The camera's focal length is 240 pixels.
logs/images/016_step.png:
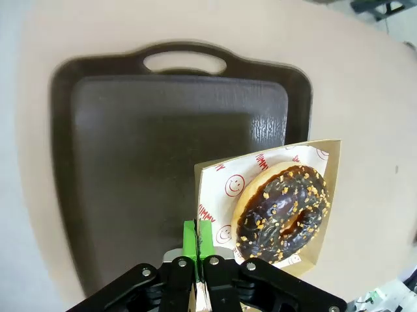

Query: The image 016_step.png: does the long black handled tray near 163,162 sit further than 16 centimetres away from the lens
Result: yep
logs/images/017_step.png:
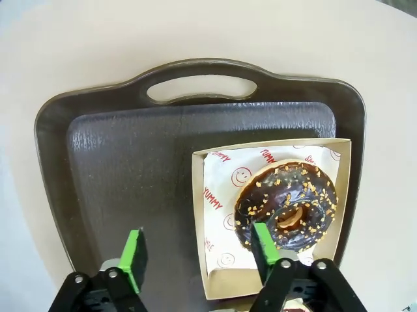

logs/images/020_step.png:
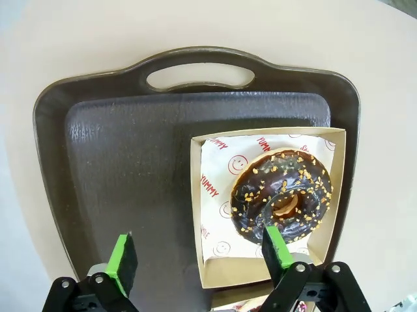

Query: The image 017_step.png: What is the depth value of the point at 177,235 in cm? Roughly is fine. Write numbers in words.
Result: twenty-two centimetres
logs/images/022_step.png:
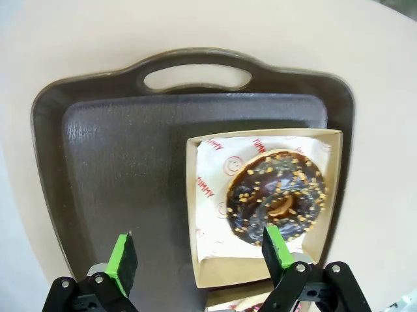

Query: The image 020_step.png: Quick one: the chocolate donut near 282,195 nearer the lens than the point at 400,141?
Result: yep
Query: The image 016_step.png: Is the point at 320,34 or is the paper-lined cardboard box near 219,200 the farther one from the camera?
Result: the point at 320,34
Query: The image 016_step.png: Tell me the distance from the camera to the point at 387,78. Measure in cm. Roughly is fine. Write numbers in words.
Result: twenty-nine centimetres
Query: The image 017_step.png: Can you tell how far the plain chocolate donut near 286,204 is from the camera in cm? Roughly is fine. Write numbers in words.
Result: seventeen centimetres
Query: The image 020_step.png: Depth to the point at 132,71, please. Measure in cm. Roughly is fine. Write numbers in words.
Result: sixteen centimetres
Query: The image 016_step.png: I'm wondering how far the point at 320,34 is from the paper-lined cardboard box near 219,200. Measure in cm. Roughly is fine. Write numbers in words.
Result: twenty-six centimetres
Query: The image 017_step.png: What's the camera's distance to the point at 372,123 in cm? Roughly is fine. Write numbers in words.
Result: twenty centimetres
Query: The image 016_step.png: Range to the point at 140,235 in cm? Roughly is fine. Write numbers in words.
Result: twenty-eight centimetres
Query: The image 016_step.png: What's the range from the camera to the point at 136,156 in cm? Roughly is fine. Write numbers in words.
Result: twenty-five centimetres
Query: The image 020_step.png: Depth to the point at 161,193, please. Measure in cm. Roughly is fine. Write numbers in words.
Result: twenty-one centimetres
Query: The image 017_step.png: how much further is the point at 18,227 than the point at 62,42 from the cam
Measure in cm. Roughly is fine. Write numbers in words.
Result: four centimetres
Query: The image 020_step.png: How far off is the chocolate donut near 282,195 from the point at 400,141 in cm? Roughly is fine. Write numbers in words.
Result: twenty centimetres
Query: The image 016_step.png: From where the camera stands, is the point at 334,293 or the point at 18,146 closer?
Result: the point at 18,146
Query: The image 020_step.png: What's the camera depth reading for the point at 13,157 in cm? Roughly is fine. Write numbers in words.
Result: nineteen centimetres
